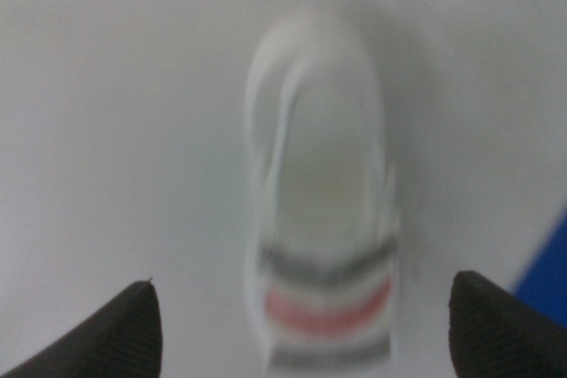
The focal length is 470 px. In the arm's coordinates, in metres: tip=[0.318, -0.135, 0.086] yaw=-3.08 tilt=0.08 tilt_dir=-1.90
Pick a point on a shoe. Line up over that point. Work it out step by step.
Shoe: pixel (321, 198)
Going straight down, the gripper lands at: (299, 220)
Gap right in the picture ≈ 0.008 m
Gap up in the picture ≈ 0.007 m
Picture right, in the arm's axes = (cos(yaw), sin(yaw)) = (cos(-3.08), sin(-3.08)) = (-0.998, -0.062)
Picture up, in the arm's axes = (-sin(yaw), cos(yaw)) = (0.062, -0.998)
Move = gap right · picture right + gap up · picture up = 0.008 · (-0.998, -0.062) + 0.007 · (0.062, -0.998) = (-0.008, -0.007) m
New position = tip + move = (0.318, -0.135) + (-0.008, -0.007) = (0.310, -0.142) m
Length of the move = √((-0.008)² + (-0.007)²) = 0.011 m
Already lined up (within 0.02 m)? 0.011 < 0.02, so yes
